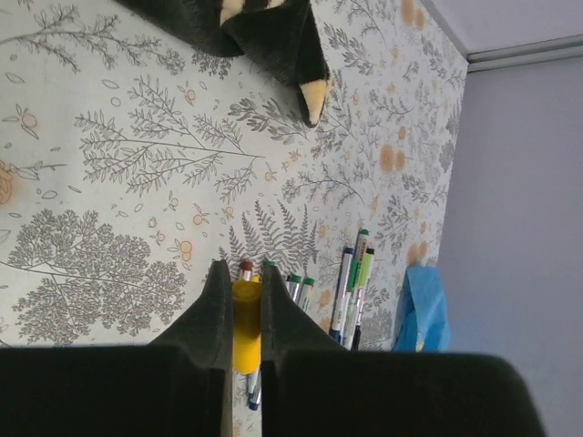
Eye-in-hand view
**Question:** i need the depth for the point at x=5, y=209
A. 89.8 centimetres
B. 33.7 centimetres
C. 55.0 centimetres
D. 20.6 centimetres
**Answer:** D

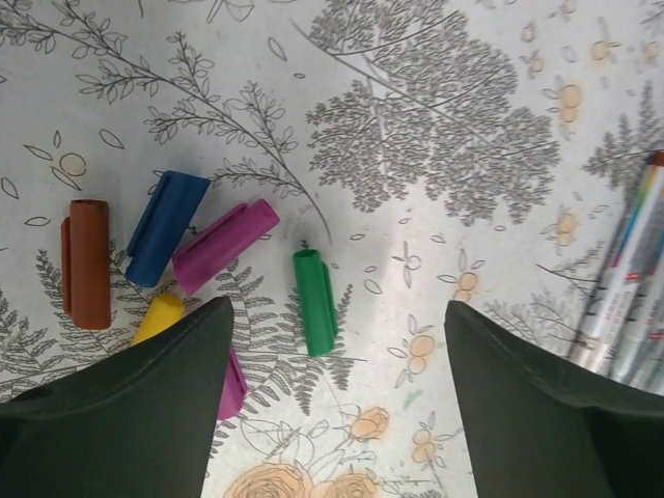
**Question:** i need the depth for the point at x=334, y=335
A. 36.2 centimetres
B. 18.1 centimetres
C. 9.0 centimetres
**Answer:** B

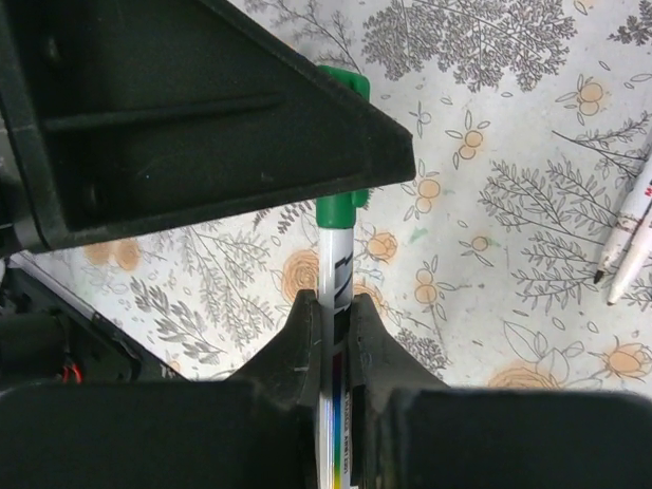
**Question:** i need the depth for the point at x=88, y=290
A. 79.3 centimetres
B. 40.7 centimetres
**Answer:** B

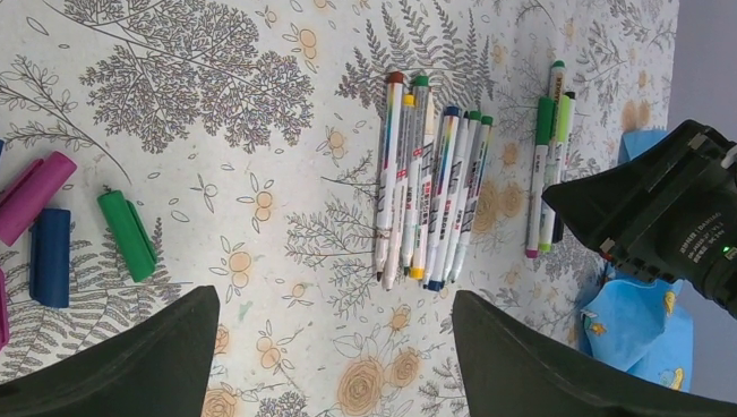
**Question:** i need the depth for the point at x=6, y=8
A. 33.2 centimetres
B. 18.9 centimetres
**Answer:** B

